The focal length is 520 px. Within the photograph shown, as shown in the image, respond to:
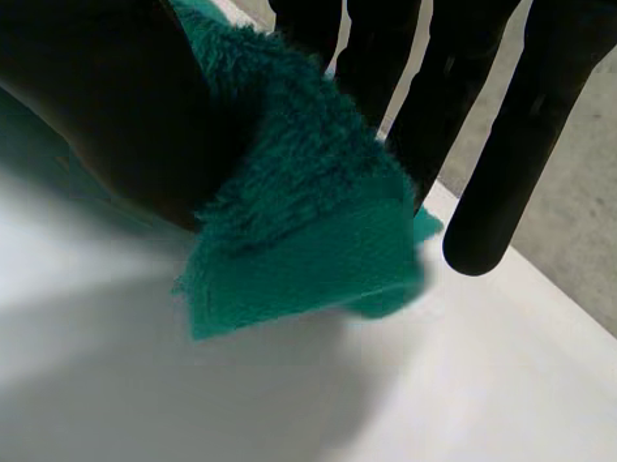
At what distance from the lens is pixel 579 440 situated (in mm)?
247

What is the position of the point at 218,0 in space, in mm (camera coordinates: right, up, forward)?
(-107, 273, 623)

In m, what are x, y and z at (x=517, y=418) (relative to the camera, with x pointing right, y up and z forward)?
(0.096, -0.086, 0.230)

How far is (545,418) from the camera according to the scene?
245mm

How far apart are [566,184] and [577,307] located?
0.118 m

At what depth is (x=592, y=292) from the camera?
1.602 ft

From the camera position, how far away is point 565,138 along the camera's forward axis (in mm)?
483

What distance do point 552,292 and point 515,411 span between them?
240 mm

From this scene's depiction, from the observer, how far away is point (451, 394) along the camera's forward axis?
0.218 m

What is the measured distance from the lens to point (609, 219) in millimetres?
471

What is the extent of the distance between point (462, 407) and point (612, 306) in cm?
34.7

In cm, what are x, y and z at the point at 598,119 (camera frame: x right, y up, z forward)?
(26.3, 10.1, 46.6)

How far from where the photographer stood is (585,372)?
328mm

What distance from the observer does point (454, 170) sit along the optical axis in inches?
21.68

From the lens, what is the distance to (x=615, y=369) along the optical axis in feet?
1.228
